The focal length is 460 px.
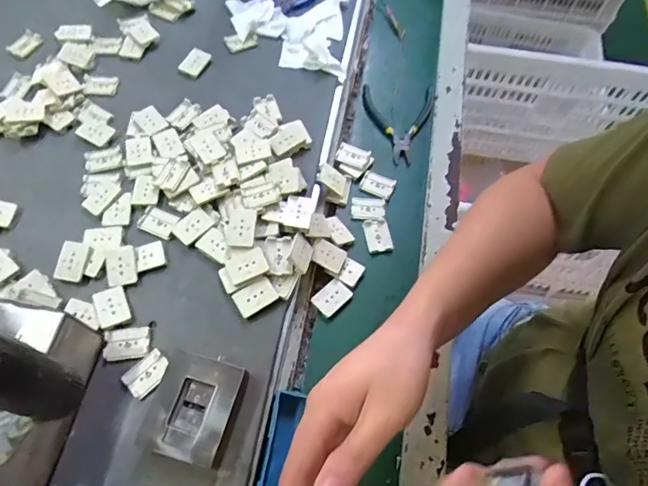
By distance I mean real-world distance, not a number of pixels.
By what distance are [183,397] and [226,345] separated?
58 mm

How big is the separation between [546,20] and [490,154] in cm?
84.7

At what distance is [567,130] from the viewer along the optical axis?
40.51 inches

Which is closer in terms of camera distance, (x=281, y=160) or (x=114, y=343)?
(x=114, y=343)

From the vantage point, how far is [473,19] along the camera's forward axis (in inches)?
59.66

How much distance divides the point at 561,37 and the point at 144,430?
6.039 ft

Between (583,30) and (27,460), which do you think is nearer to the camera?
(27,460)

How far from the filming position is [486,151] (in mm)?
1080

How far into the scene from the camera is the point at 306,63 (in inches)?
22.28

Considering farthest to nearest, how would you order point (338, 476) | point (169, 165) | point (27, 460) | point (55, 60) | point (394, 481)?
point (55, 60), point (169, 165), point (394, 481), point (27, 460), point (338, 476)

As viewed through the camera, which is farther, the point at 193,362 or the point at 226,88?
the point at 226,88

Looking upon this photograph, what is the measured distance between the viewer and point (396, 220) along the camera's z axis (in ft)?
1.69

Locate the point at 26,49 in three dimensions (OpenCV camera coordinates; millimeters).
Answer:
(-363, -235, 560)

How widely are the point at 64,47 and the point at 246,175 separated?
292 millimetres

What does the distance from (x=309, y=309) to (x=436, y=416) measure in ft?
0.53

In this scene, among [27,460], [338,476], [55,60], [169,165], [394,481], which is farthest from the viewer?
[55,60]

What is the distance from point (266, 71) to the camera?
57.0 cm

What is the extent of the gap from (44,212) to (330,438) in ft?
1.27

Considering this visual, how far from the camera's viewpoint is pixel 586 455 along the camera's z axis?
36.0cm

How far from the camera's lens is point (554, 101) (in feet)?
3.19

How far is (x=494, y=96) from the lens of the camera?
3.201 ft

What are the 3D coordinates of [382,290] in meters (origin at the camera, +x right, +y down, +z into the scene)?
(0.062, 0.050, 0.482)

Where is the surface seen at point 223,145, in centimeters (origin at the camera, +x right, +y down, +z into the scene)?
(-10.9, -10.5, 49.8)
